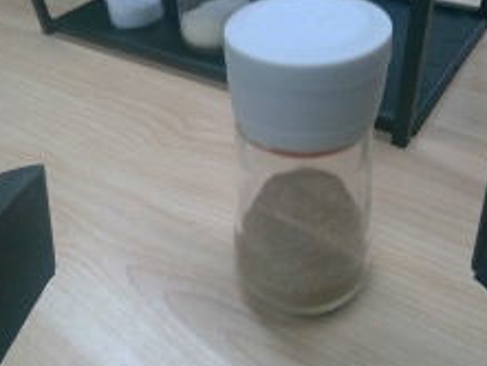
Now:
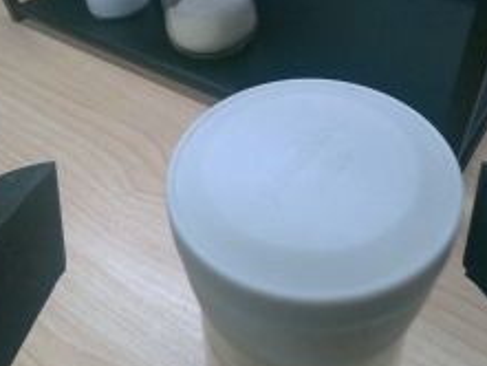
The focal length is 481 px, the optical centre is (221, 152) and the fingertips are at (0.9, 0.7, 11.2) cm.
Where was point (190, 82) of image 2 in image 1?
[201, 71]
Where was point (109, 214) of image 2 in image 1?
[142, 163]
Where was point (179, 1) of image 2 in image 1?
[192, 9]
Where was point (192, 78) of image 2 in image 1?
[204, 66]
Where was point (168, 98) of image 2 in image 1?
[184, 84]
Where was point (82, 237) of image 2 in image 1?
[121, 178]
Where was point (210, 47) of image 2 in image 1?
[217, 44]
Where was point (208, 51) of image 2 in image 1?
[214, 47]
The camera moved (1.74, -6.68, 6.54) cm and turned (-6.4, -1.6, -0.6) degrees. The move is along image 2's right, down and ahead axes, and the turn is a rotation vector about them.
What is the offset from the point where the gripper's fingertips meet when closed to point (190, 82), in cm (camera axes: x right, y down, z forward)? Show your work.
Same point in image 1: (201, 71)
Lens distortion: small
Without the rotation = (201, 71) rotated by (6.4, 1.6, 0.6) degrees = (215, 14)
Parallax in y = 14 - 82 = -68 px
Pixels from centre = 14 - 152 = -138 px
Depth = (focal length * move down - pixels from centre * move ahead) / parallax = (481 * (-6.68) - (-138) * 6.54) / (-68) = (-3213.08 - (-902.52)) / (-68) = -2310.56 / (-68) = 34.0 cm
Right of the camera = (x - centre x) * depth / focal length = (190 - 221) * 34.0 / 481 = -2.2 cm
Down from the camera = (y - centre y) * depth / focal length = (82 - 152) * 34.0 / 481 = -4.9 cm
From the fingertips = (right, down, depth) - fingertips = (-2.2, -4.9, 34.0) - (0.9, 0.7, 11.2) = (-3.1, -5.6, 22.8) cm
Would the fingertips close on that exact spot? no
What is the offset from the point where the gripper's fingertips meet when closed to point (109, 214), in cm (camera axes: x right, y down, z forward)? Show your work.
Same point in image 1: (142, 163)
Lens distortion: small
Without the rotation = (142, 163) rotated by (6.4, 1.6, 0.6) degrees = (156, 108)
Parallax in y = 108 - 214 = -106 px
Pixels from centre = 108 - 152 = -44 px
Depth = (focal length * move down - pixels from centre * move ahead) / parallax = (481 * (-6.68) - (-44) * 6.54) / (-106) = (-3213.08 - (-287.76)) / (-106) = -2925.32 / (-106) = 27.6 cm
Right of the camera = (x - centre x) * depth / focal length = (109 - 221) * 27.6 / 481 = -6.4 cm
Down from the camera = (y - centre y) * depth / focal length = (214 - 152) * 27.6 / 481 = 3.6 cm
From the fingertips = (right, down, depth) - fingertips = (-6.4, 3.6, 27.6) - (0.9, 0.7, 11.2) = (-7.3, 2.9, 16.4) cm
Would the fingertips close on that exact spot? no
